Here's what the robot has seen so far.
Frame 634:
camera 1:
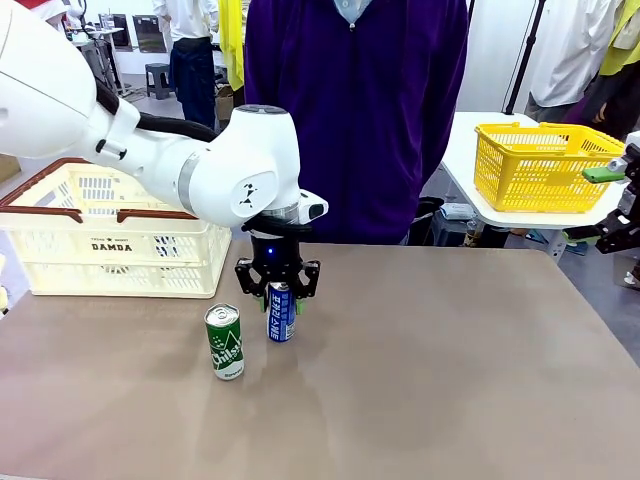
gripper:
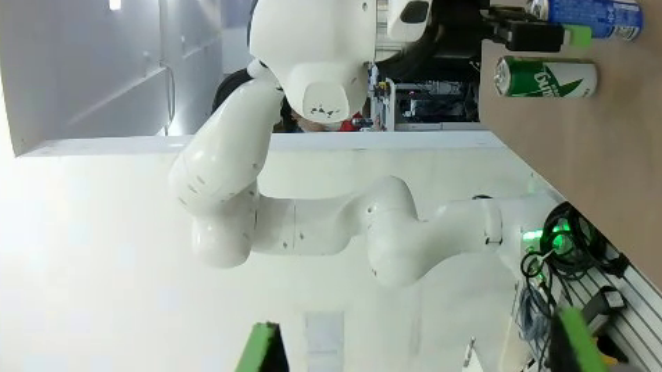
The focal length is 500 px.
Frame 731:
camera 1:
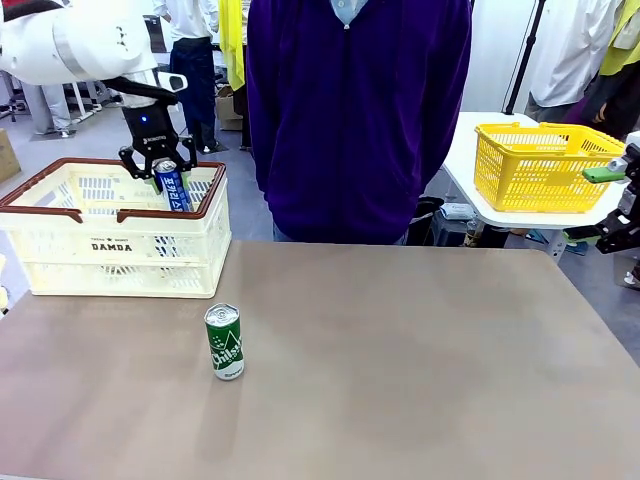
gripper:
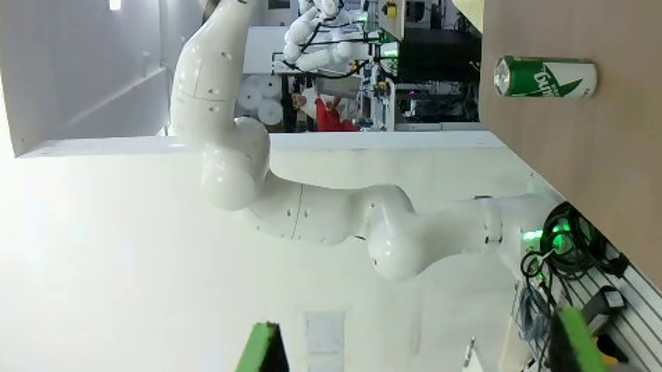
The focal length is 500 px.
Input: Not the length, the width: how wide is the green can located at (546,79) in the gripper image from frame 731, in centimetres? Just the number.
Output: 4.8
